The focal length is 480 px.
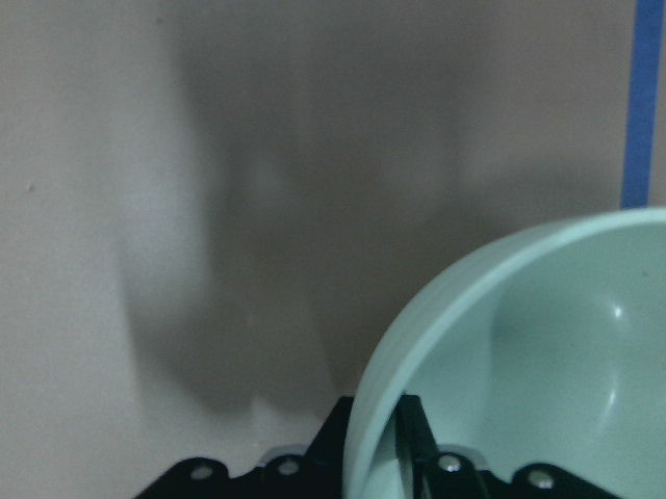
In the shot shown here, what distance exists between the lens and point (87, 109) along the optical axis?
0.428 feet

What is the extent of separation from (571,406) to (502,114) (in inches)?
3.83

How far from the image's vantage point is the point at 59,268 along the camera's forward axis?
5.42 inches

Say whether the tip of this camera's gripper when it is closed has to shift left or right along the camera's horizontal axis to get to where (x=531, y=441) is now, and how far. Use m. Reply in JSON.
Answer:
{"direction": "right", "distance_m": 0.053}

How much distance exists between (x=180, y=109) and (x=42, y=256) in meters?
0.057

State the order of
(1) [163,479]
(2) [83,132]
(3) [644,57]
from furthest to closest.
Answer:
(3) [644,57] → (2) [83,132] → (1) [163,479]

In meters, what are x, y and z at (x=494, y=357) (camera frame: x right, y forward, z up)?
(0.051, 0.156, -0.034)

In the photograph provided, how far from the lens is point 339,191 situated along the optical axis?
0.145 metres

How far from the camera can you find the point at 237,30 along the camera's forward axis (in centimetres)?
13.2

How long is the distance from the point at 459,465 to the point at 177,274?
0.092 m

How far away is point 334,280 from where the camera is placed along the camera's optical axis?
0.493 ft

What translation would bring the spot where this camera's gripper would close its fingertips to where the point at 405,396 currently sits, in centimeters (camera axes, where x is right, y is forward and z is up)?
(0.7, -2.7, 1.7)

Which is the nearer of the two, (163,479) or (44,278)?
(163,479)

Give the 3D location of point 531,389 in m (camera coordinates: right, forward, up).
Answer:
(0.064, 0.159, -0.045)

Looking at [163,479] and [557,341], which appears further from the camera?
[557,341]

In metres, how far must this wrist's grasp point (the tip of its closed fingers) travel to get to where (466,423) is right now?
0.031

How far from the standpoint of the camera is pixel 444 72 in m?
0.143

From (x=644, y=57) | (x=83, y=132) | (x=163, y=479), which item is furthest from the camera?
(x=644, y=57)

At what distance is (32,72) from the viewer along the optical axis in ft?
0.415

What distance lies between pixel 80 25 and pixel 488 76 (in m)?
0.115

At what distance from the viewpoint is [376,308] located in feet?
0.506

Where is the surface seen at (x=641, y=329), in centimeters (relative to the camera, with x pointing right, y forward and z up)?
(9.4, 14.9, -2.4)

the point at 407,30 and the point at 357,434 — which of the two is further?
the point at 407,30

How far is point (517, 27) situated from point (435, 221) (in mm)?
62

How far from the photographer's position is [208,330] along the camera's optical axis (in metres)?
0.147

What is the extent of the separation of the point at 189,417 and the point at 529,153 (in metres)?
0.136
